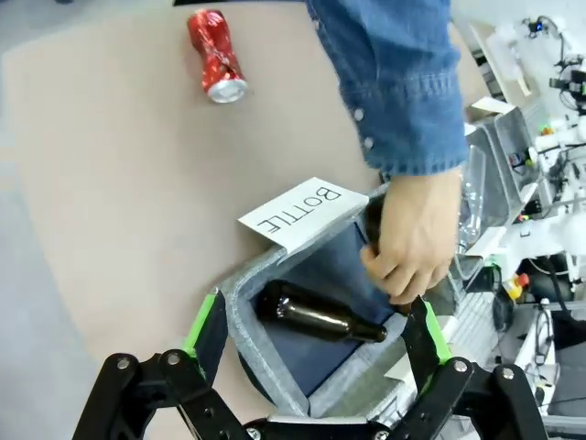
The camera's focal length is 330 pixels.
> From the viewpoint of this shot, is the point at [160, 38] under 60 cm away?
Yes
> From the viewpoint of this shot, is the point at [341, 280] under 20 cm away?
No
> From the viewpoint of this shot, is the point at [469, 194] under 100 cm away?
Yes
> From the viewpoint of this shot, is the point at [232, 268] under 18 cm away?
No
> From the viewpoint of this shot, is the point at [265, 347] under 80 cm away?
Yes
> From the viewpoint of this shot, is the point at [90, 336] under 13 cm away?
No
